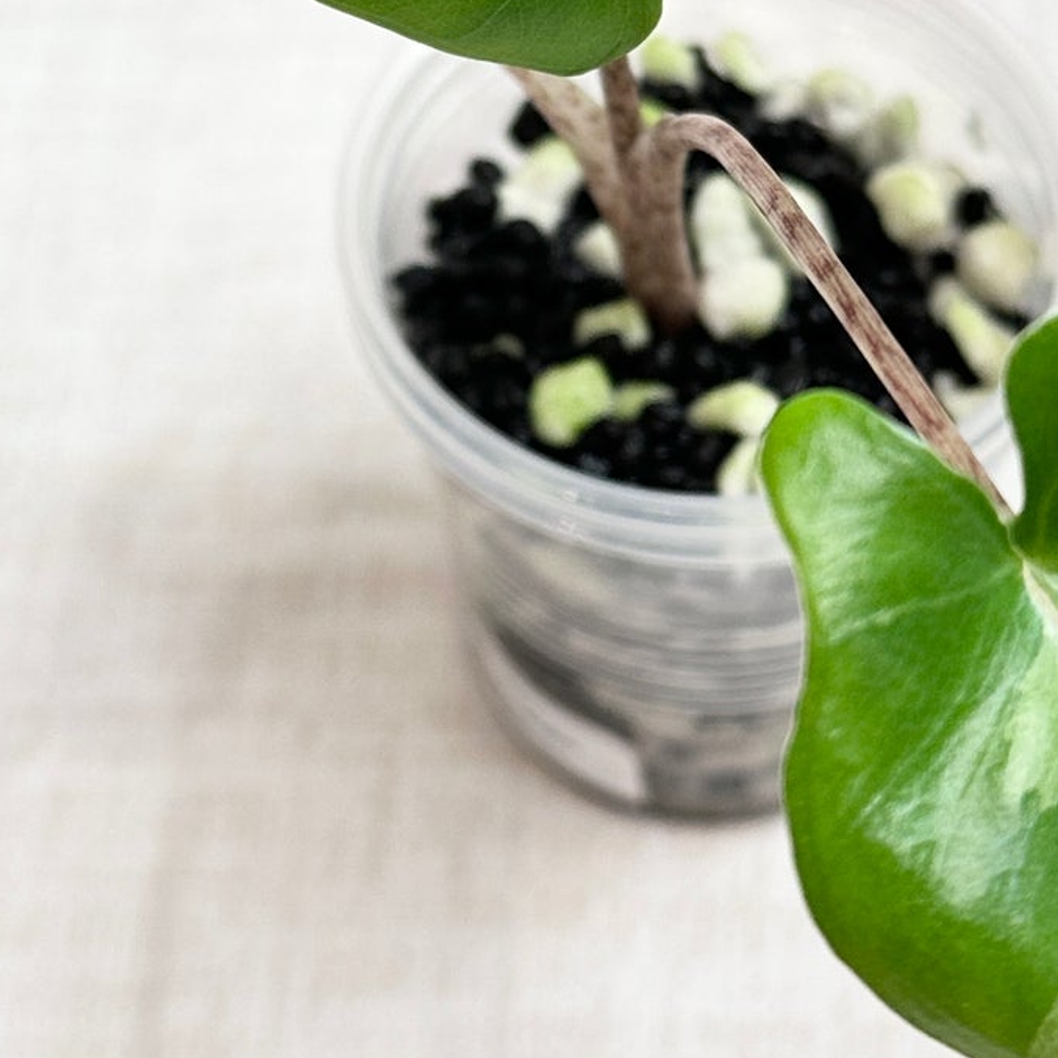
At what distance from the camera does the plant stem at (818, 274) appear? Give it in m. 0.291
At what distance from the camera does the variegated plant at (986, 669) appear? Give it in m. 0.271
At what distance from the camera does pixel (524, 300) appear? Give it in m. 0.372
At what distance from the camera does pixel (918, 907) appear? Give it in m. 0.259
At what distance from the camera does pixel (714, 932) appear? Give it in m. 0.381
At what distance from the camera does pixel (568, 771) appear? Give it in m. 0.391
